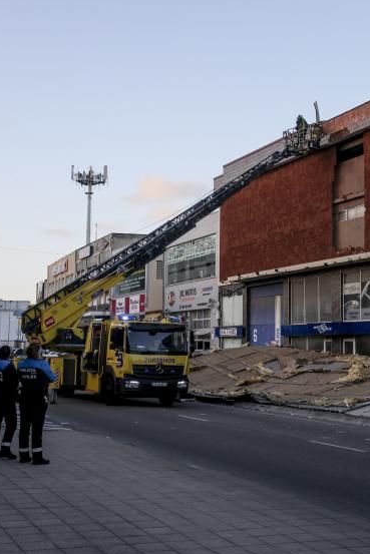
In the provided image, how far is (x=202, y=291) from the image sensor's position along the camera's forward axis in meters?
55.6

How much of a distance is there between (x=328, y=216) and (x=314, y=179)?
2.50m

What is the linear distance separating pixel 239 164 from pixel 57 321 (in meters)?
24.8

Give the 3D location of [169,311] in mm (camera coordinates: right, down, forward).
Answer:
(-1129, 2564, 60864)

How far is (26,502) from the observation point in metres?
8.37

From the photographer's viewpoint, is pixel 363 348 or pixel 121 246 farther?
pixel 121 246

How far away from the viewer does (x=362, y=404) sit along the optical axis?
22.4 metres

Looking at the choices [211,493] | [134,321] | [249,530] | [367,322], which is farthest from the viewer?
[367,322]

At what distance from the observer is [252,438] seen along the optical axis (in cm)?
1606

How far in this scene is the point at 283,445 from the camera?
15.0 m

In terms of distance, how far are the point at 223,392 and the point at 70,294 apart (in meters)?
6.79

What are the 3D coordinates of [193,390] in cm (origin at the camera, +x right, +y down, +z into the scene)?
(31, 439, 3139)

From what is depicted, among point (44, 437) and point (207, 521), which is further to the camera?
point (44, 437)

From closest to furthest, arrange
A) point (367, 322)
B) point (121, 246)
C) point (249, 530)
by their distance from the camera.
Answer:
point (249, 530)
point (367, 322)
point (121, 246)

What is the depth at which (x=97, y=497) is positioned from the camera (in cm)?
875

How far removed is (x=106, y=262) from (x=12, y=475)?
73.7 feet

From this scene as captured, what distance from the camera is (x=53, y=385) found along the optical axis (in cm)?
2753

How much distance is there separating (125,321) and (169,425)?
281 inches

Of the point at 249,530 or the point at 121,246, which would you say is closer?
the point at 249,530

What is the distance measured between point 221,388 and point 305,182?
16210mm

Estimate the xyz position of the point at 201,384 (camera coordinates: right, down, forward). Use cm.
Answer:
(64, 426, 3213)

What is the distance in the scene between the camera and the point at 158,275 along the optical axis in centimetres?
6596

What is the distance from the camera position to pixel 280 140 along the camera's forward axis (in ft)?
149
